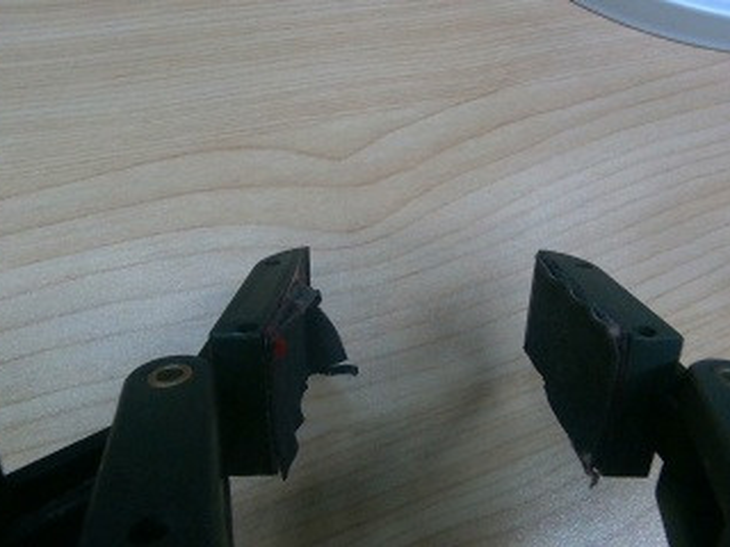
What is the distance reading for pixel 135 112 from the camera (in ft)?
0.50

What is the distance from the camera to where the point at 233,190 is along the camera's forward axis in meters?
0.14

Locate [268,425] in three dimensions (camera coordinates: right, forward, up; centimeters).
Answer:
(-1.4, 7.3, -2.2)

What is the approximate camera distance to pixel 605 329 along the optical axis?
72 mm

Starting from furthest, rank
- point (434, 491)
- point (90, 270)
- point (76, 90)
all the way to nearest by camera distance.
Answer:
point (76, 90)
point (90, 270)
point (434, 491)

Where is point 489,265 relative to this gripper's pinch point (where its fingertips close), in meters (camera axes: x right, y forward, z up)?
(0.021, 0.021, 0.004)

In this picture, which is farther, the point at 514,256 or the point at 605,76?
the point at 605,76

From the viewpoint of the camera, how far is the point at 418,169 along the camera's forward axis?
145mm

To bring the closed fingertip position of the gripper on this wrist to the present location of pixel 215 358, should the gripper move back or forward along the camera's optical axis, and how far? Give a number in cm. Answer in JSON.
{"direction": "back", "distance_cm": 4.0}

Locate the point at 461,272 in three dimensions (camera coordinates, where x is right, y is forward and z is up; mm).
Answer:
(26, 131, 0)

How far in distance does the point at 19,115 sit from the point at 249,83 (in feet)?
0.23

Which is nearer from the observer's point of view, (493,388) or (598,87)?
(493,388)

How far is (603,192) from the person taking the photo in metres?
0.14

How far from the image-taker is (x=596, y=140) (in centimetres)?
15.3

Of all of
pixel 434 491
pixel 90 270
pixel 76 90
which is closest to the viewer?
pixel 434 491

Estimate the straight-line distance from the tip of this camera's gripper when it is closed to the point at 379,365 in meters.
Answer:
0.02

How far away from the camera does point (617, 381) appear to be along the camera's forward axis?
0.232ft

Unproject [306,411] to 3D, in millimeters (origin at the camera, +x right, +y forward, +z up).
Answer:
(-13, 113, -32)

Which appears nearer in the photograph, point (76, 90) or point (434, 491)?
point (434, 491)

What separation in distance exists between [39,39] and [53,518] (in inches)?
6.45

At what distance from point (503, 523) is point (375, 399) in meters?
0.04

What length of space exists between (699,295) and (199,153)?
0.474ft

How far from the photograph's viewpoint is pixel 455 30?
0.17m

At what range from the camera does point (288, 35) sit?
0.17 metres

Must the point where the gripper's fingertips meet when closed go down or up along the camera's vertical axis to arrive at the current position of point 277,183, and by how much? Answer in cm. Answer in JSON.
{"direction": "up", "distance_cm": 2.8}

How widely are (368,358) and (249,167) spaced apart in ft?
0.22

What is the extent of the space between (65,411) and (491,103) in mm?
146
